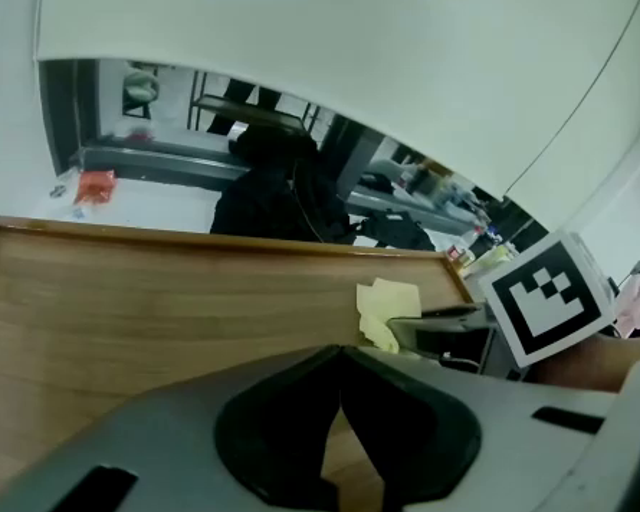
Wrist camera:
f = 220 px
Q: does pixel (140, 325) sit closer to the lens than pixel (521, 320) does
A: No.
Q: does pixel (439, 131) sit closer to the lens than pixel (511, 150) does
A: Yes.
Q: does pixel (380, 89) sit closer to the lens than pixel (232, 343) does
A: No.
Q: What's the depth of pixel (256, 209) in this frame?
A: Approximately 21.0 inches.
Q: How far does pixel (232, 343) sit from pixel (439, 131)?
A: Approximately 28.0 inches.
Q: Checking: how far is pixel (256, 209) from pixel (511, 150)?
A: Approximately 38.3 inches.
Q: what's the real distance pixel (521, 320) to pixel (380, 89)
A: Approximately 21.3 inches.
